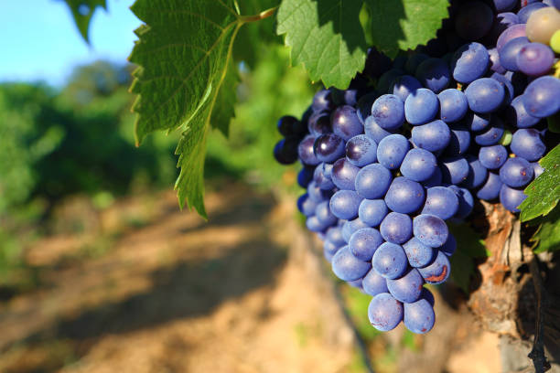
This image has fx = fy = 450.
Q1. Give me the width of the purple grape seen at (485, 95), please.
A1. 0.5 in

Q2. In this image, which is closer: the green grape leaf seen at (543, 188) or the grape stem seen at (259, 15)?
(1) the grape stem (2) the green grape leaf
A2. 2

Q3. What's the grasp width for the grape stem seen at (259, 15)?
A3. 0.1 in

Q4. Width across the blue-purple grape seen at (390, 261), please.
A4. 0.5 in

